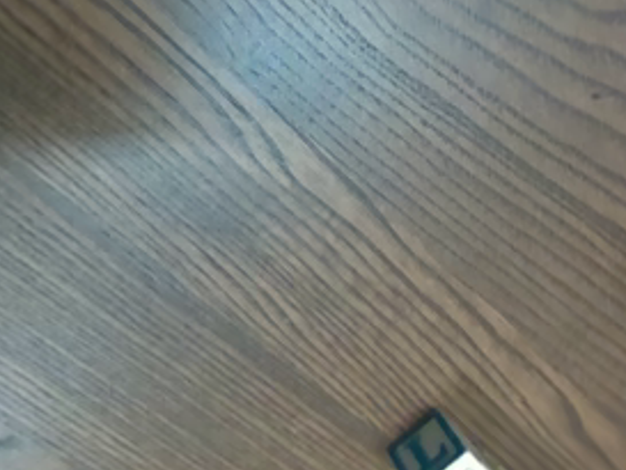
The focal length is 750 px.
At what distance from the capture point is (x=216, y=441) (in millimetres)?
312

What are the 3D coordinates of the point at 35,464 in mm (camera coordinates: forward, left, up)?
(291, 113, -93)

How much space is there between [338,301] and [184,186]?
0.264ft

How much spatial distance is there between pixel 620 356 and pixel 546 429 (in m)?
0.047

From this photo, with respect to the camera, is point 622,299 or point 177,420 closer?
point 177,420

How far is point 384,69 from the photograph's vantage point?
0.272 m

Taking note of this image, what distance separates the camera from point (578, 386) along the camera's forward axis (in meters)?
0.359

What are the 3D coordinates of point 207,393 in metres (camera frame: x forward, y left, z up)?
(0.302, 0.044, -0.064)

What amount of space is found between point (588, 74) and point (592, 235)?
0.069 m

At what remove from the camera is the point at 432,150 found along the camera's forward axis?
0.952ft

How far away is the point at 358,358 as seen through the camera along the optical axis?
31.7 centimetres

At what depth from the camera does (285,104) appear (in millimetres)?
266

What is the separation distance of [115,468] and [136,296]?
0.263ft

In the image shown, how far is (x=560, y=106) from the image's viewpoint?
11.78 inches

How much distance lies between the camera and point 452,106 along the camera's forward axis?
0.285 metres

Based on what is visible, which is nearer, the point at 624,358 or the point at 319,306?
the point at 319,306

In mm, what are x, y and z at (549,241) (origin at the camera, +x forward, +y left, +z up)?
(322, -96, -3)

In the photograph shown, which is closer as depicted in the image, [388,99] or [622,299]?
[388,99]

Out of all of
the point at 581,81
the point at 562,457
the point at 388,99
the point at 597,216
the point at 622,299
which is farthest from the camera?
the point at 562,457

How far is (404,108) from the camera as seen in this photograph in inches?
11.03

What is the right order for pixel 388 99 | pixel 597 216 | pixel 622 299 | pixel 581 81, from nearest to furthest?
pixel 388 99, pixel 581 81, pixel 597 216, pixel 622 299

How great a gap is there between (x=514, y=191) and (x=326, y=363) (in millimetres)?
103

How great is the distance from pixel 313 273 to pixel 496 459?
0.140 metres
